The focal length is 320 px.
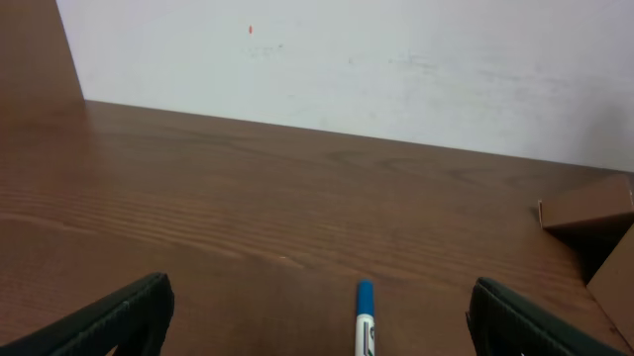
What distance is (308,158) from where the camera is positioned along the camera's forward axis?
1.721ft

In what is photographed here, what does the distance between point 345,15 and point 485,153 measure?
0.355 meters

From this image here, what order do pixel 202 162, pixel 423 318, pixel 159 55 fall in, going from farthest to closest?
pixel 159 55
pixel 202 162
pixel 423 318

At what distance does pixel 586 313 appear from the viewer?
0.993 ft

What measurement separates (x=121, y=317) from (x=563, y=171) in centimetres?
68.6

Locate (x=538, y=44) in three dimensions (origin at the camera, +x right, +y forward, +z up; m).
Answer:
(0.342, 0.495, 0.210)

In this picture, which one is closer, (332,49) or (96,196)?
(96,196)

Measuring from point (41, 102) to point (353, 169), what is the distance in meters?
0.577

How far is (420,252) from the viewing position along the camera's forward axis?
356 millimetres

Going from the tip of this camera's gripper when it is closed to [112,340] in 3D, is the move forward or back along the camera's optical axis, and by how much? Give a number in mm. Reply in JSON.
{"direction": "back", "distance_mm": 26}

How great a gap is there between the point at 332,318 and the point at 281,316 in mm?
43

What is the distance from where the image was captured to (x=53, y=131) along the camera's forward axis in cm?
53.3

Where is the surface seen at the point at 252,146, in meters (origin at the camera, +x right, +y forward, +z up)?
(-0.112, 0.543, 0.054)

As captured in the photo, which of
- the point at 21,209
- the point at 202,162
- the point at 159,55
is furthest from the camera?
the point at 159,55

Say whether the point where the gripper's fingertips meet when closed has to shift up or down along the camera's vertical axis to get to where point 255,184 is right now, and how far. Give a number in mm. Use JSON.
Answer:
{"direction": "up", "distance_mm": 26}

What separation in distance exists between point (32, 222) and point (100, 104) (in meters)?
0.385

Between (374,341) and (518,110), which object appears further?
(518,110)

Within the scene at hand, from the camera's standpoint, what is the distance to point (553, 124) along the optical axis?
0.555 metres

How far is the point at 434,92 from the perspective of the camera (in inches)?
21.90

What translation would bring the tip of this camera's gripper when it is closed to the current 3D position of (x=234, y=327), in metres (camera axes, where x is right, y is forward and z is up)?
(-0.068, 0.166, -0.088)

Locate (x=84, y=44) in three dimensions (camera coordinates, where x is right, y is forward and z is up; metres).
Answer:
(-0.441, 0.599, 0.254)

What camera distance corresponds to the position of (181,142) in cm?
53.5

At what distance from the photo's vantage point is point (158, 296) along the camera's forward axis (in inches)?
3.46

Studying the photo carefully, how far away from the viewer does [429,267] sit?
338mm

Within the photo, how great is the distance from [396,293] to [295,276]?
9.8 cm

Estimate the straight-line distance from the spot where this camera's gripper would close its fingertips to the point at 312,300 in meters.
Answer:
0.210

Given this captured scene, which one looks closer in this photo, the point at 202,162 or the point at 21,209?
the point at 21,209
